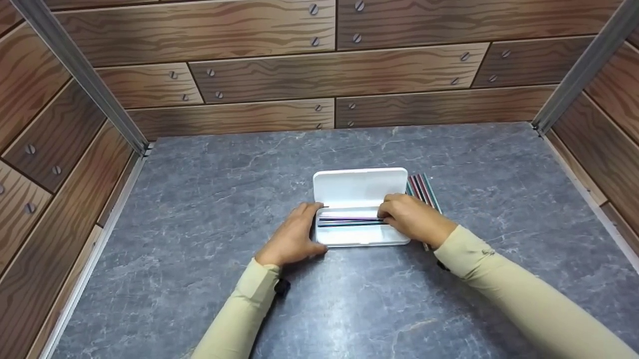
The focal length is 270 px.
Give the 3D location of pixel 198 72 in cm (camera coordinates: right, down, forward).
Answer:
(-27.2, -24.8, 66.7)

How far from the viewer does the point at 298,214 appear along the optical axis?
22.12 inches

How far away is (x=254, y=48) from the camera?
0.623m

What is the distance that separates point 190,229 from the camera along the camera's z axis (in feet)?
2.074

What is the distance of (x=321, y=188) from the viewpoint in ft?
1.988

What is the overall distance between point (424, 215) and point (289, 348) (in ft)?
1.104

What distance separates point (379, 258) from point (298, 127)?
1.434 ft

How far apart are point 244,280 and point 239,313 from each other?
0.049m

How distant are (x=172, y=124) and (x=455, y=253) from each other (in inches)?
30.93

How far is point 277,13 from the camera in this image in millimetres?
563

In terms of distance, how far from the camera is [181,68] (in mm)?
659

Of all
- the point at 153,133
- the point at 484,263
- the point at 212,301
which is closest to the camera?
the point at 484,263

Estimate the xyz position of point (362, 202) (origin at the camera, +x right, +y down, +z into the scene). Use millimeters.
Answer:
(122, 67, 622)

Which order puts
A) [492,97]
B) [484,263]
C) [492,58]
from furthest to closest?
[492,97] > [492,58] > [484,263]

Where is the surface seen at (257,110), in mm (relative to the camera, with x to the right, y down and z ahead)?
(-145, -179, 767)

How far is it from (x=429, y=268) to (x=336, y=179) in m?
0.260

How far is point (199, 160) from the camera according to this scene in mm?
764

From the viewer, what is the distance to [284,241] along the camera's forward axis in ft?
1.632

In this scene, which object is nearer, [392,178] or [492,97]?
[392,178]

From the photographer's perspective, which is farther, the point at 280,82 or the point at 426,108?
the point at 426,108

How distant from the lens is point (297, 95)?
725 millimetres

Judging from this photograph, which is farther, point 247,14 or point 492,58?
point 492,58

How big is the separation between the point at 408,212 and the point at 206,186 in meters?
0.497
